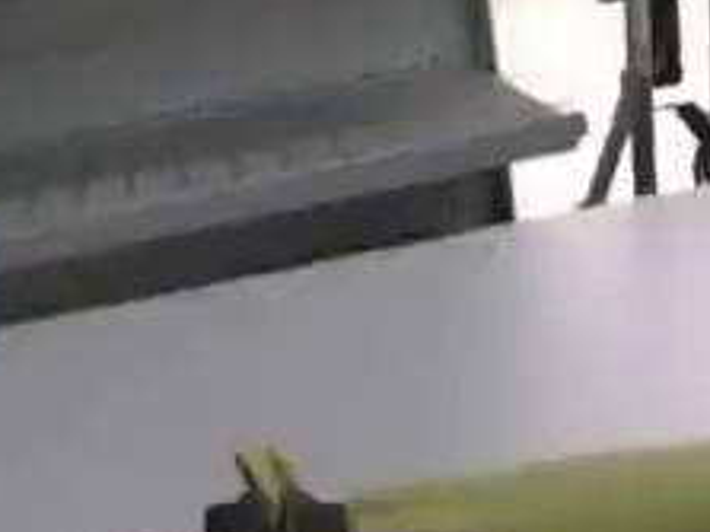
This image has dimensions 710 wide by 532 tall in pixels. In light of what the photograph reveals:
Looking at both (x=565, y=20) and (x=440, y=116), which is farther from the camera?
(x=565, y=20)

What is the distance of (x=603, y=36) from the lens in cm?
152.2

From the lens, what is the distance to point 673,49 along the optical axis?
1392mm

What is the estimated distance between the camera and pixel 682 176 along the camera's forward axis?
57.05 inches

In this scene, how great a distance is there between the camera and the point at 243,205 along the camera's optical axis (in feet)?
3.59

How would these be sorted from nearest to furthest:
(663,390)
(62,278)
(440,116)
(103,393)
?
1. (663,390)
2. (103,393)
3. (440,116)
4. (62,278)

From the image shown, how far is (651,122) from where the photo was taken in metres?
1.04

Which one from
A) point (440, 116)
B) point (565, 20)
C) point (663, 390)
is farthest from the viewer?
point (565, 20)

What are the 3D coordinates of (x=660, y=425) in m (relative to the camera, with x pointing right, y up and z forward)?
(0.120, -0.064, 0.439)

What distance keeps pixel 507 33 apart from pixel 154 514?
1.17 metres

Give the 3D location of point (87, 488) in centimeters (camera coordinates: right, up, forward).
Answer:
(-11.7, -9.7, 44.6)

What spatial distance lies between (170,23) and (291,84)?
18.1 centimetres

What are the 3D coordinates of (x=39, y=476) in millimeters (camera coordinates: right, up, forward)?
(-142, -95, 460)

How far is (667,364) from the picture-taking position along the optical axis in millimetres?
483

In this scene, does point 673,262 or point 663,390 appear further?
point 673,262

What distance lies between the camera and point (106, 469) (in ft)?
1.50

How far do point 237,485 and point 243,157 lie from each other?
78.4 cm

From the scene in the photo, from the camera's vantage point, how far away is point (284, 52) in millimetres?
1402

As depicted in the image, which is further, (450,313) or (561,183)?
(561,183)

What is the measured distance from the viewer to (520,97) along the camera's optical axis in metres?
1.24

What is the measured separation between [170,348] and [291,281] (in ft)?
0.32

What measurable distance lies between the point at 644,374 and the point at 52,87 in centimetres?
105.4

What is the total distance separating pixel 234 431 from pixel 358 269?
19.0 cm
